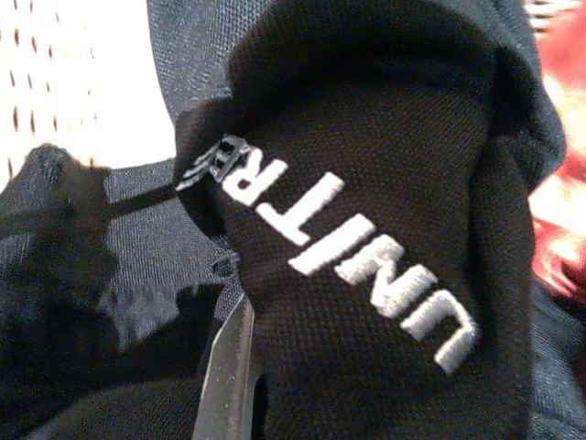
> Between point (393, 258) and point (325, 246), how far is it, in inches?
0.5
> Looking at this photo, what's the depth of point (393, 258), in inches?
2.5
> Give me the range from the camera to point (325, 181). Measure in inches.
2.7
